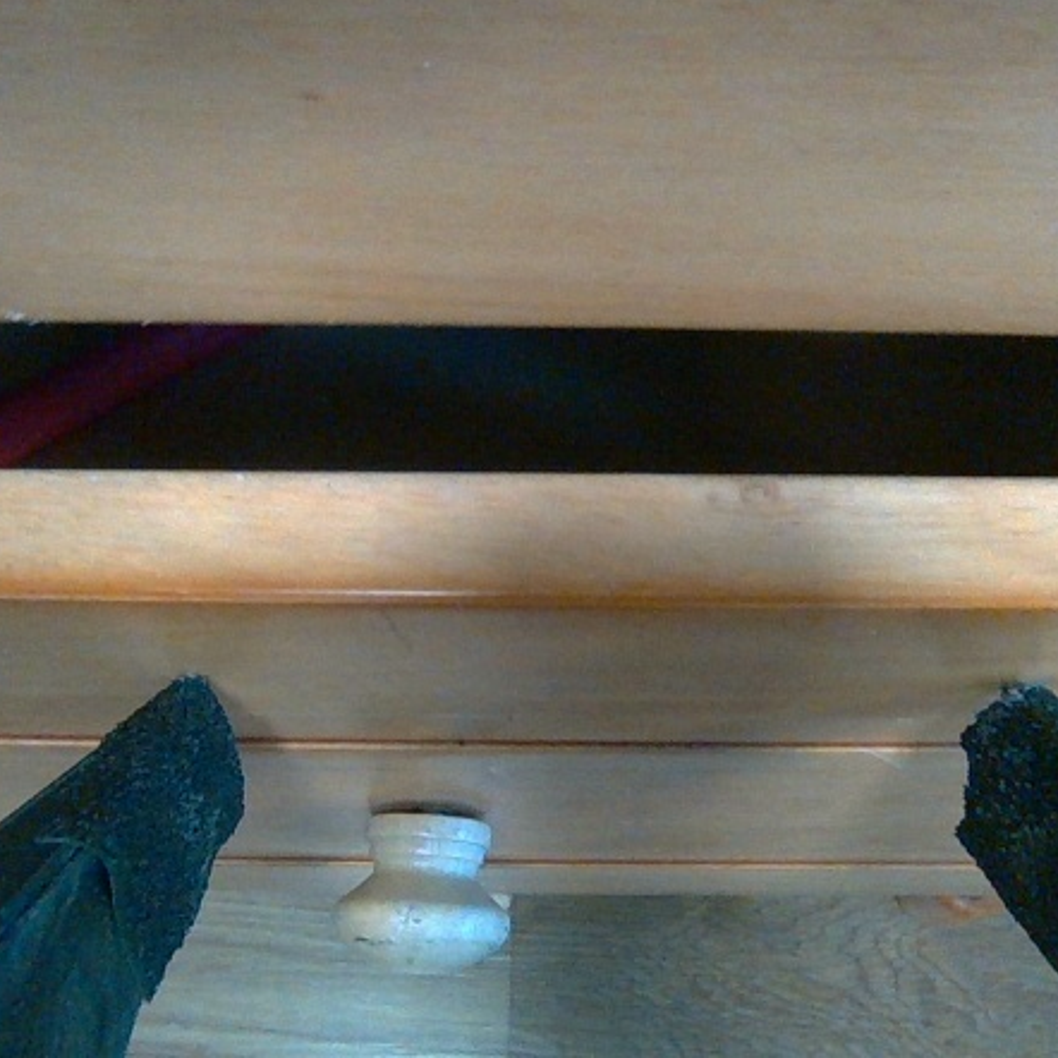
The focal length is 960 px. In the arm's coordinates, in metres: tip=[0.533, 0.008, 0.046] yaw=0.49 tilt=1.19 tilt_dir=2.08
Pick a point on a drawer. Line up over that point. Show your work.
Drawer: at (501, 537)
Where the gripper would land: (576, 709)
Error right in the picture ~ -0.007 m
Error up in the picture ~ 0.000 m
Picture right, in the arm's axes = (cos(yaw), sin(yaw)) = (cos(0.49), sin(0.49)) = (0.882, 0.471)
Picture up, in the arm's axes = (-sin(yaw), cos(yaw)) = (-0.471, 0.882)
Move = error right * picture right + error up * picture up = -0.007 * (0.882, 0.471) + 0.000 * (-0.471, 0.882) = (-0.006, -0.003) m
New position = tip + move = (0.533, 0.008) + (-0.006, -0.003) = (0.527, 0.005) m
Distance to move = sqrt((-0.006)**2 + (-0.003)**2) = 0.007 m
Lined up to begin with (within 0.02 m)? 0.007 < 0.02, so yes
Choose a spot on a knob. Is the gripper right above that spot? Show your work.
Knob: at (422, 886)
Where the gripper would land: (576, 709)
Error right in the picture ~ -0.018 m
Error up in the picture ~ -0.011 m
Picture right, in the arm's axes = (cos(yaw), sin(yaw)) = (cos(0.49), sin(0.49)) = (0.882, 0.471)
Picture up, in the arm's axes = (-sin(yaw), cos(yaw)) = (-0.471, 0.882)
Move = error right * picture right + error up * picture up = -0.018 * (0.882, 0.471) + (-0.011) * (-0.471, 0.882) = (-0.011, -0.018) m
New position = tip + move = (0.533, 0.008) + (-0.011, -0.018) = (0.522, -0.010) m
Distance to move = sqrt((-0.011)**2 + (-0.018)**2) = 0.021 m
Lined up (within 0.02 m)? 0.021 >= 0.02, so no
